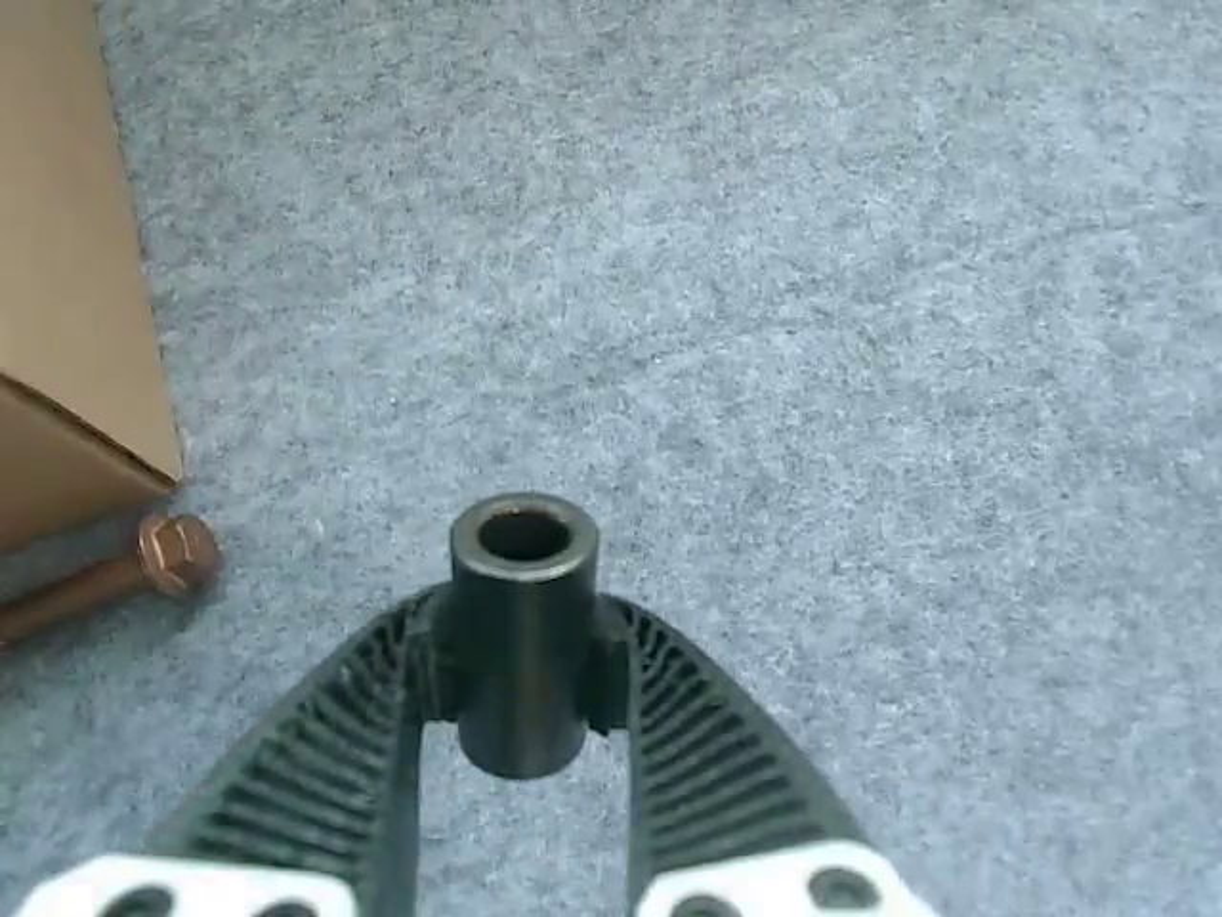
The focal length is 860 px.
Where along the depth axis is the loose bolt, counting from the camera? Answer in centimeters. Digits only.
18.9
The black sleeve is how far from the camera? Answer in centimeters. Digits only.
10.9
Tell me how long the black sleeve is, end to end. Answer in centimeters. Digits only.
4.0
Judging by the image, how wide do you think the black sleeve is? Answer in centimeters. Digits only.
1.9
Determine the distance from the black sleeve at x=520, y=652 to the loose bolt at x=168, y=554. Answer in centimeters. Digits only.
11.8
